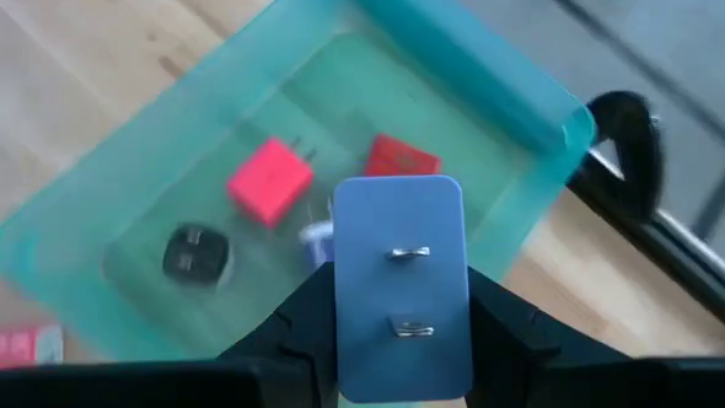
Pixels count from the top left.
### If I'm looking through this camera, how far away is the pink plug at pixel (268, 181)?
about 0.216m

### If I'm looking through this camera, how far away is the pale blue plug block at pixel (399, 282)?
about 0.081m

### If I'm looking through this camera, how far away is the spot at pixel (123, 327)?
about 0.216m

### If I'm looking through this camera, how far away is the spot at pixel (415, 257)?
about 0.082m

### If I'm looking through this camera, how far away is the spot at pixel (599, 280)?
about 0.274m

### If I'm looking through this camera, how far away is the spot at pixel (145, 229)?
about 0.232m

